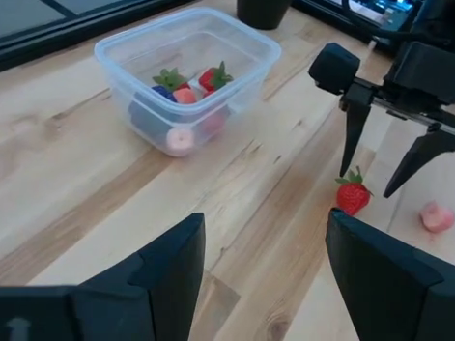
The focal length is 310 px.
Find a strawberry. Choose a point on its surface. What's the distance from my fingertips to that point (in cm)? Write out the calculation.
Where the fingertips would meet: pixel (263, 225), depth ≈ 11.0 cm
Strawberry: pixel (355, 195), depth ≈ 31.3 cm
Forward = object depth - fingertip depth = 31.3 - 11.0 = 20.3 cm
Right of the fingertips ≈ 11.0 cm
Down from the fingertips ≈ 0.6 cm
Distance = √(forward² + right² + down²) = √(20.3² + 11.0² + 0.6²) = 23.1 cm
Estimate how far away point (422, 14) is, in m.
0.275
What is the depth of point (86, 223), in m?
0.260
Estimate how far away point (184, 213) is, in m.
0.287
